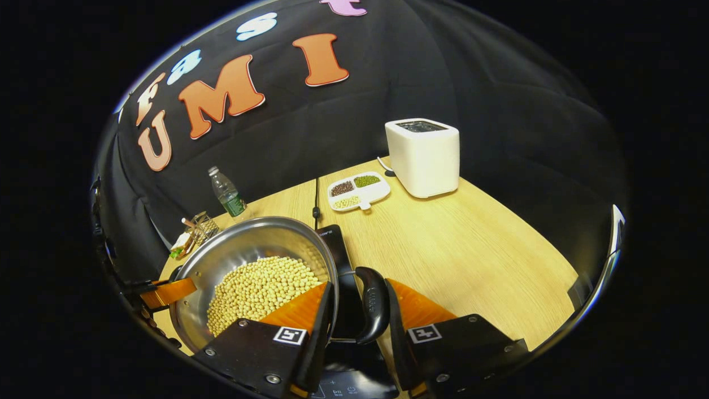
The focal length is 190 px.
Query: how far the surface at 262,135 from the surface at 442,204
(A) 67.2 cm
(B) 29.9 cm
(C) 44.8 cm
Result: (A)
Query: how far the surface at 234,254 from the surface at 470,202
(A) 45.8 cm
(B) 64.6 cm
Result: (A)
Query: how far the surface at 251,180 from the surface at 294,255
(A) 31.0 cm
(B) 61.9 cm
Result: (B)
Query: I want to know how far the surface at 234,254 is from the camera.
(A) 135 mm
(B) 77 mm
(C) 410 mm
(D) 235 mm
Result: (D)
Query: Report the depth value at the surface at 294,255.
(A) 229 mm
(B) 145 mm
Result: (A)
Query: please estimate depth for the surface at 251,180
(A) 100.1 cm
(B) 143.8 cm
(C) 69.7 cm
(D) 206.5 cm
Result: (C)
